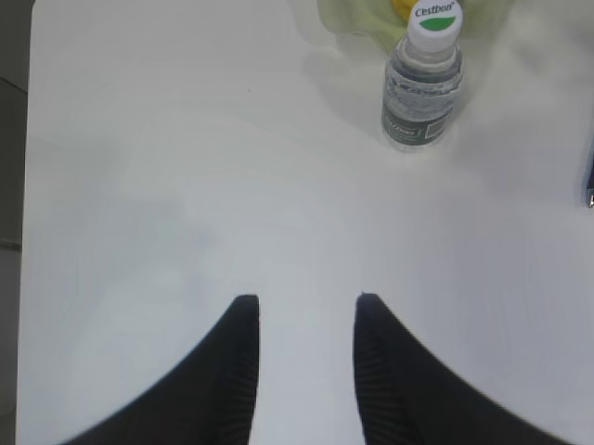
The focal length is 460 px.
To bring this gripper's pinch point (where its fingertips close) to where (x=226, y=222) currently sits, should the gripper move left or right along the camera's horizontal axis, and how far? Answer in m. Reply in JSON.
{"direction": "left", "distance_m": 0.073}

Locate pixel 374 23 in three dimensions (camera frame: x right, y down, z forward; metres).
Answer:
(0.081, -0.194, 0.481)

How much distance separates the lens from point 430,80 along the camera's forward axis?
32.2cm

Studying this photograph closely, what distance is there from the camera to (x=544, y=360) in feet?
1.258

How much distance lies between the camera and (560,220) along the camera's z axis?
1.336 ft

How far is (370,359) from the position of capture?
0.097 m

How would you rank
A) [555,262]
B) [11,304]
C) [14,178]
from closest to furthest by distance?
[555,262] < [11,304] < [14,178]

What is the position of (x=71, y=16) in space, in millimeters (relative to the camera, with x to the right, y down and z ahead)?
(-272, -232, 557)

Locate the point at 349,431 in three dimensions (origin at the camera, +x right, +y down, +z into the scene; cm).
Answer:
(4.5, 19.3, 39.6)

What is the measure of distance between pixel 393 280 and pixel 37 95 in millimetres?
455

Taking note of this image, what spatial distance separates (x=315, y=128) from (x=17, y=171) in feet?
3.135

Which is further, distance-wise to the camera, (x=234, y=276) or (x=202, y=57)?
(x=202, y=57)

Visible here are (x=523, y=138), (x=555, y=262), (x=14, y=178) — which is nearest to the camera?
(x=555, y=262)

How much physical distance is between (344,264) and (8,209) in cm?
96.1

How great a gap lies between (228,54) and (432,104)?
256mm

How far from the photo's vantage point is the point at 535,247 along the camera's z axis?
40.5cm

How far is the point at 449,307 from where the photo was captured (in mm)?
405

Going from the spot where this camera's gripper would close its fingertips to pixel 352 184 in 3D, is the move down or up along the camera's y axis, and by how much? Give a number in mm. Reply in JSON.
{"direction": "up", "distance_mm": 55}

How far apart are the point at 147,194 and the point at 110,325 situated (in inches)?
5.39

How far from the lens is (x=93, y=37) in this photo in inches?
21.39

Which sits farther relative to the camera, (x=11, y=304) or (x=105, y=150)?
(x=11, y=304)

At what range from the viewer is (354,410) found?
39.9 cm

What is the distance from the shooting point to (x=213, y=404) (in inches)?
2.78

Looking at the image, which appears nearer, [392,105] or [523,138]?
[392,105]

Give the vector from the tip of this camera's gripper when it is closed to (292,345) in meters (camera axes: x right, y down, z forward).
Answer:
(-0.006, 0.095, 0.300)

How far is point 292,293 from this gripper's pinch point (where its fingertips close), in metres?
0.315

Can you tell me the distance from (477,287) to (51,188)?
0.449m
